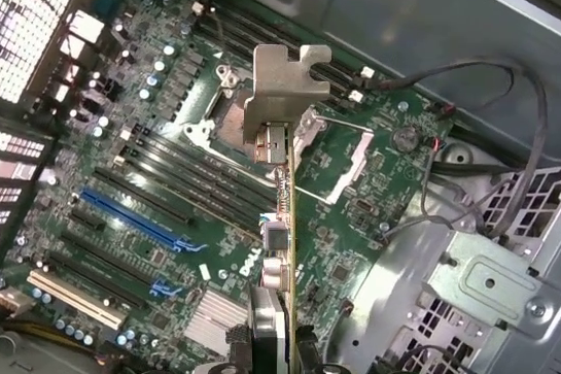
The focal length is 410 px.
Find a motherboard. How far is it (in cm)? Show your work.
Pixel: (139, 251)
Edges: (67, 122), (368, 272)
Span in the image = √((368 - 67)² + (272 - 122)²) = 336 px
Actual span ≈ 28.4 cm
Distance from the camera = focal length × actual span / span in the image = 410 × 28.4 / 336 = 34.7 cm
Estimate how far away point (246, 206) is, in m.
0.338
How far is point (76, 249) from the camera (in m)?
0.344
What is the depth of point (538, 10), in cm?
18.8
